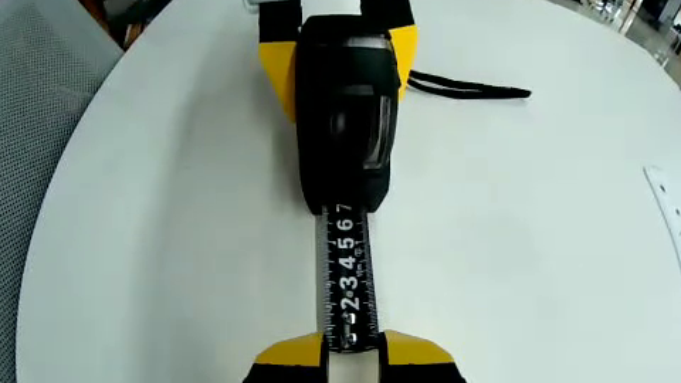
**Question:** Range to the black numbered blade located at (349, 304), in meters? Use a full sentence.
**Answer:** Seen from the camera, the black numbered blade located at (349, 304) lies at a depth of 0.126 meters.

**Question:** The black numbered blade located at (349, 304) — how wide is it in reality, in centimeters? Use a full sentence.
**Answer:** Side to side, the width of the black numbered blade located at (349, 304) is about 2.2 centimeters.

